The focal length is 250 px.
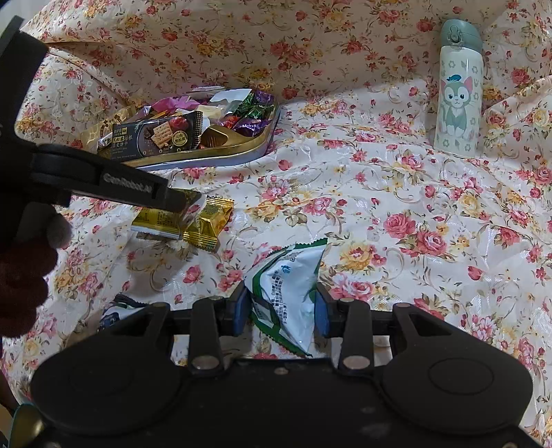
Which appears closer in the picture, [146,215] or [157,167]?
[146,215]

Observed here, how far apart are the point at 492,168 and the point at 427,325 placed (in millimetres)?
302

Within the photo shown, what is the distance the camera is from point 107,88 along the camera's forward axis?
363 millimetres

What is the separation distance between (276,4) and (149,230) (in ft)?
1.07

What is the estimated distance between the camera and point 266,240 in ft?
0.70

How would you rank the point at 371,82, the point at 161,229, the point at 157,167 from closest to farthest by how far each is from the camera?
the point at 161,229 → the point at 157,167 → the point at 371,82

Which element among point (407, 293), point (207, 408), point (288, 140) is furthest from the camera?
point (288, 140)

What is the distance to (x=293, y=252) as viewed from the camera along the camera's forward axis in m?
0.13

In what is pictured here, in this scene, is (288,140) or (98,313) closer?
(98,313)

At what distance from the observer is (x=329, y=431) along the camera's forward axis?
37mm

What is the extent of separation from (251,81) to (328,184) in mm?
262

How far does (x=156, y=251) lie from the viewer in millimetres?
215

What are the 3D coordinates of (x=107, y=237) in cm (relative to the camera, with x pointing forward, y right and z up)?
(23.5, -19.1, -1.4)

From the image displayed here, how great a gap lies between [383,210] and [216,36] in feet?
1.13

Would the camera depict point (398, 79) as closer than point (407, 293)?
No

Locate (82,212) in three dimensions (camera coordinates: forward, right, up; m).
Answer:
(0.275, -0.275, 0.018)

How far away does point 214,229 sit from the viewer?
0.21 m

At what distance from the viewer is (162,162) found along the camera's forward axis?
0.28 metres

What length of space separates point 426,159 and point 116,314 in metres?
0.33

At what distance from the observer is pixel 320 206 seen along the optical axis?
23.2cm

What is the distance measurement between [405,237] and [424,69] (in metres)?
0.29

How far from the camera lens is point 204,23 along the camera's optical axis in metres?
0.28

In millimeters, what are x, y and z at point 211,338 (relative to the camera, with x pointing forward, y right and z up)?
(66, -20, -32)
